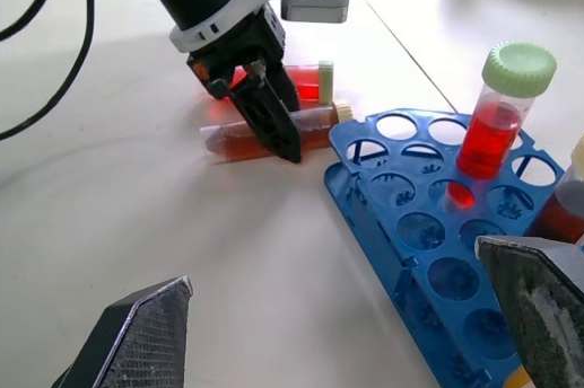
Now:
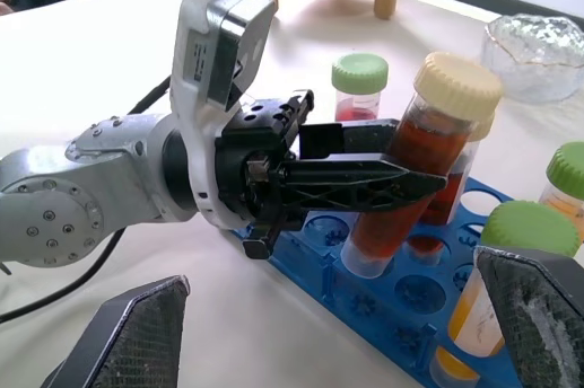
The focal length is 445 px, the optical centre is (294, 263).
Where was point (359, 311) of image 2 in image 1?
[426, 323]
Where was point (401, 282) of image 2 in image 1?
[476, 314]
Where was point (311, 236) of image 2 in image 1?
[402, 231]
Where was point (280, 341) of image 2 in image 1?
[338, 321]
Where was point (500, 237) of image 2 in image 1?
out of view
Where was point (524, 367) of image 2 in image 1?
on the gripper
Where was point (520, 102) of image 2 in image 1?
out of view
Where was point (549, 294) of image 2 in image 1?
on the gripper
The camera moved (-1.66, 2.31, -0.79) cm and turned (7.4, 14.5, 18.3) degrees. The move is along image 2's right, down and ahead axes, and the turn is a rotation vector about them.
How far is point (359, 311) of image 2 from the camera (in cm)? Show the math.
In image 1: (426, 323)
Lens distortion: small
With the camera's turn undone = (426, 323) rotated by (-7.4, -14.5, -18.3) degrees = (333, 352)
Disparity in y = 352 - 311 = 41 px
Pixels from centre = 352 - 263 = 89 px
Depth = (focal length * move down - pixels from centre * move ahead) / disparity = (445 * 2.31 - 89 * (-0.79)) / 41 = (1027.95 - (-70.31)) / 41 = 1098.26 / 41 = 26.8 cm
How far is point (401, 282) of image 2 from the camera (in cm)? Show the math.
In image 1: (476, 314)
Lens distortion: small
With the camera's turn undone = (476, 314) rotated by (-7.4, -14.5, -18.3) degrees = (373, 327)
Disparity in y = 327 - 282 = 45 px
Pixels from centre = 327 - 263 = 64 px
Depth = (focal length * move down - pixels from centre * move ahead) / disparity = (445 * 2.31 - 64 * (-0.79)) / 45 = (1027.95 - (-50.56)) / 45 = 1078.51 / 45 = 24.0 cm
